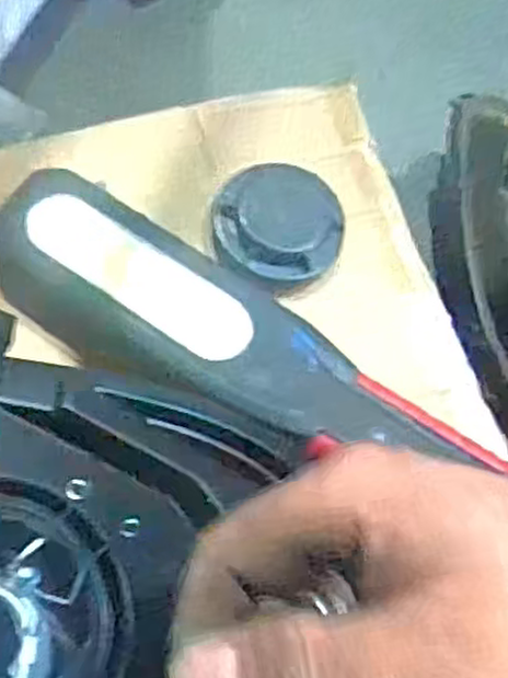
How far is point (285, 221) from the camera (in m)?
0.419
